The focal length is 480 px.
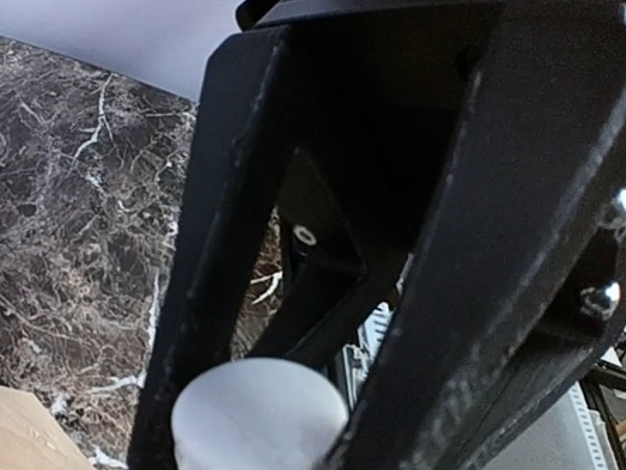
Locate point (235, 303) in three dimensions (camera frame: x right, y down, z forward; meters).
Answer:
(-0.013, 0.011, 0.078)

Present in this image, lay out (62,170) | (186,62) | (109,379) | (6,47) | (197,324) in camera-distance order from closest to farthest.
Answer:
1. (197,324)
2. (109,379)
3. (62,170)
4. (6,47)
5. (186,62)

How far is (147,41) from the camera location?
0.612 m

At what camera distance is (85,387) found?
27.9 cm

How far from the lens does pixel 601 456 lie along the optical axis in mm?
540

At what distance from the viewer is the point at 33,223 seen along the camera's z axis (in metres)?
0.345

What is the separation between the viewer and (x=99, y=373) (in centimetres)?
29.2

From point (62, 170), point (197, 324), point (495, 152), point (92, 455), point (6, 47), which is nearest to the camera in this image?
point (495, 152)

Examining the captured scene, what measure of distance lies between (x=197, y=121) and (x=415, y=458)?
0.066 meters

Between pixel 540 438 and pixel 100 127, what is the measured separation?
2.002 feet

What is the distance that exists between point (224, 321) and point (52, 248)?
12.72 inches

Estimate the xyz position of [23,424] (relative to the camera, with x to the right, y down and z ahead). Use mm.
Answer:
(-152, 101, 211)

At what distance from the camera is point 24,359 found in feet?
0.877

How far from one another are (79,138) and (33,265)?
17.7 centimetres

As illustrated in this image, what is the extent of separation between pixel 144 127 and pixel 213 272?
0.490 m

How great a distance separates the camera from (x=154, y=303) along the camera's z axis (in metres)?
0.359

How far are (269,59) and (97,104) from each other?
0.498 meters

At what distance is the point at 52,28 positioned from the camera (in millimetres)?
576

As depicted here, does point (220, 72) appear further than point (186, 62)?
No

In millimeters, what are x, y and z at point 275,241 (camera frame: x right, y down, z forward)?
(-39, 6, 490)

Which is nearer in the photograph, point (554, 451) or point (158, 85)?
point (554, 451)

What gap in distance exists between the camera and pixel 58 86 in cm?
48.6

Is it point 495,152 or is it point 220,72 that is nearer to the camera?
point 495,152
